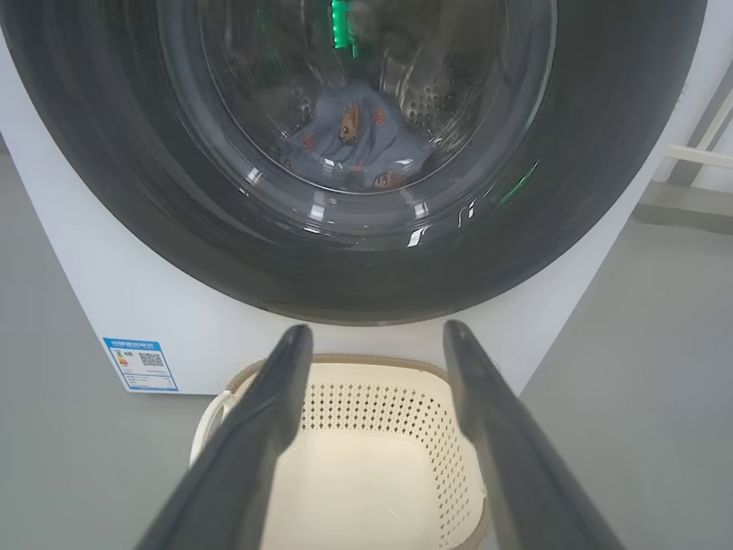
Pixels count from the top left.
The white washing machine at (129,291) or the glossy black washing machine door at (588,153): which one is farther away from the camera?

white washing machine

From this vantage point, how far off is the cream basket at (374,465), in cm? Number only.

50.0

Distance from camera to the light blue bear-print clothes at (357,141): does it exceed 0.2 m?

Yes.

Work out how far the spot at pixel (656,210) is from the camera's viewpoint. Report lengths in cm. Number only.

115.8

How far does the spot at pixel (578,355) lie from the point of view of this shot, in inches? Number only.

26.5

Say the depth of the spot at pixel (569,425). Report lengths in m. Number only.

0.555

